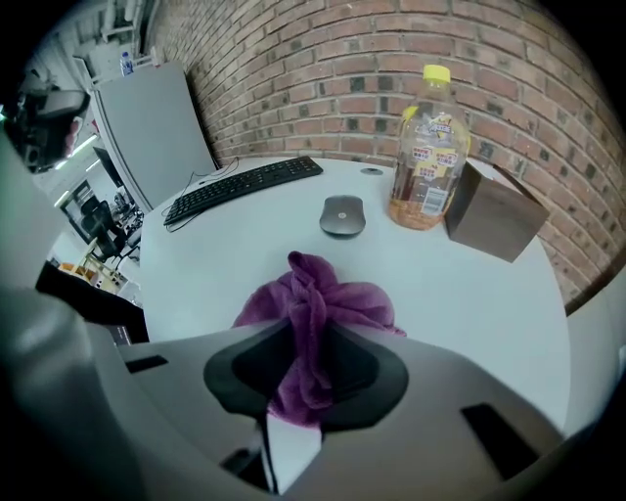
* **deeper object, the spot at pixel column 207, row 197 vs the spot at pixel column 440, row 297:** the spot at pixel column 207, row 197
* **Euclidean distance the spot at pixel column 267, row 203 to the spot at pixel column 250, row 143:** 0.600 m
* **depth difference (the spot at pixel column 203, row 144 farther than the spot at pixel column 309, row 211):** 0.463 m
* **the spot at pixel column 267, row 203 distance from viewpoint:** 0.290 m
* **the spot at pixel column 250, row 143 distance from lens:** 0.635 m
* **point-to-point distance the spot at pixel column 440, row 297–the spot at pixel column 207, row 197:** 0.481 m
